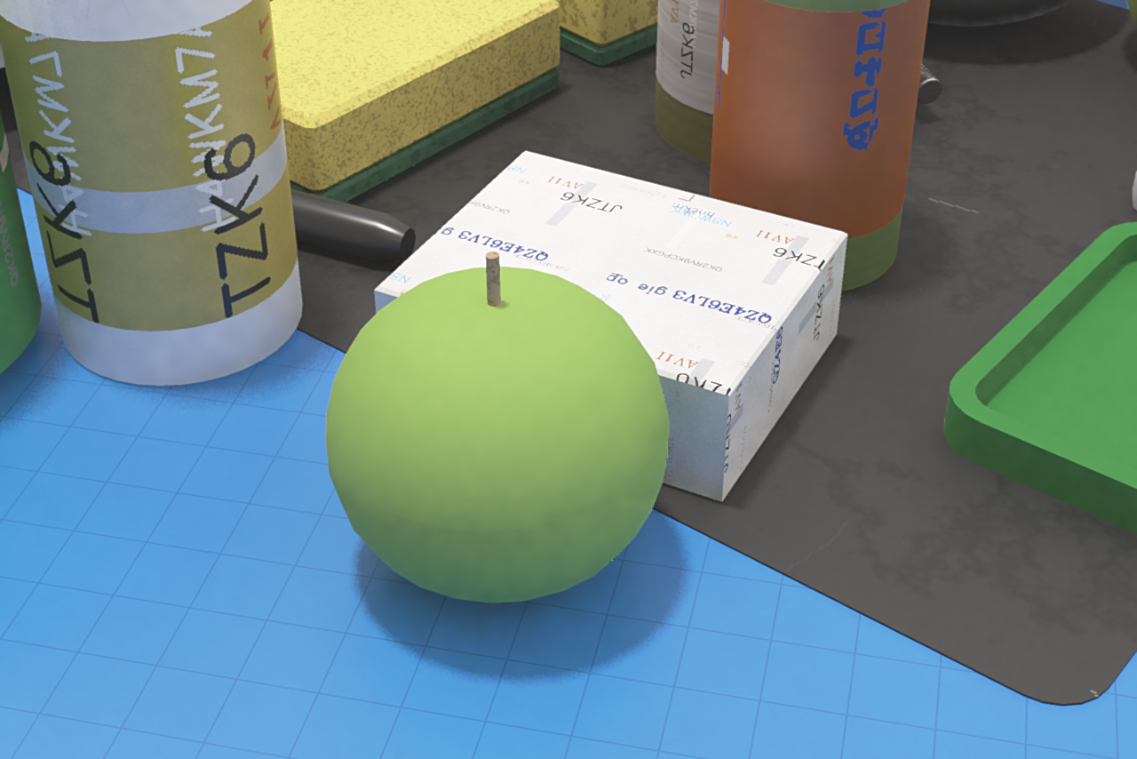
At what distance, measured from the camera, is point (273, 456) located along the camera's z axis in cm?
38.0

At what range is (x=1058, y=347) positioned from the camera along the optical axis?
406mm

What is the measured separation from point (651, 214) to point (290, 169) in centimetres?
10.6

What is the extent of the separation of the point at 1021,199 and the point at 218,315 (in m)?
0.212

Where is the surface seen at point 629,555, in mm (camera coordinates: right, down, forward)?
(12, 35, 354)

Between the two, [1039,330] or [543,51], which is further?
[543,51]

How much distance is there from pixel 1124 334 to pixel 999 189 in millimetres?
73

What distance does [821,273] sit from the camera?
1.267 feet

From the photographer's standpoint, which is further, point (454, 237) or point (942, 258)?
point (942, 258)

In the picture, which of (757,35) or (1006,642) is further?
(757,35)

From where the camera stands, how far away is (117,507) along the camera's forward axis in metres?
0.366

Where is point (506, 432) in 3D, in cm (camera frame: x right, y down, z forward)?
(-1.1, 0.9, 30.5)

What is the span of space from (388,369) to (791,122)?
13.4 cm

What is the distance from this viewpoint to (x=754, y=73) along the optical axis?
401 millimetres

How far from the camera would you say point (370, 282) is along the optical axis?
0.433 metres

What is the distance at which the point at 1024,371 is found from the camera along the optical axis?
1.306 ft

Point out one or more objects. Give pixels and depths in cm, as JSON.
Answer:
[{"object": "sponge", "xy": [401, 81], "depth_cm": 46.1}]

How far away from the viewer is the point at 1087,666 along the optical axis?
329 millimetres
